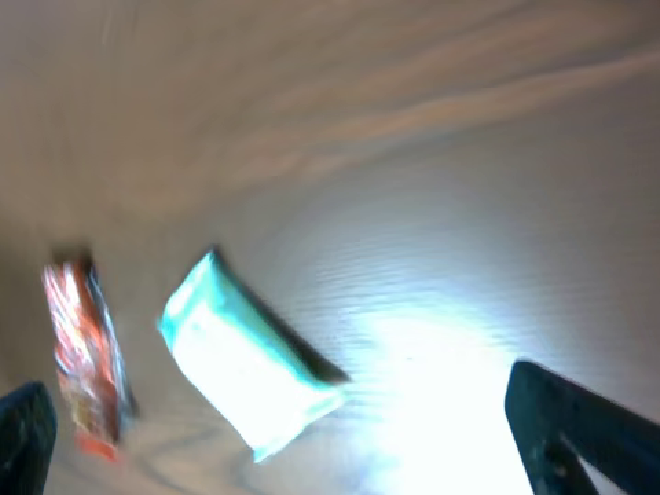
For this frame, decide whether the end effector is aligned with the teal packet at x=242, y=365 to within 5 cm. No
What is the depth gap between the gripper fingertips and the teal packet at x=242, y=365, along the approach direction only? ~16.3 cm
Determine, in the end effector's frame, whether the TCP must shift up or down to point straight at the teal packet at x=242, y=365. Down
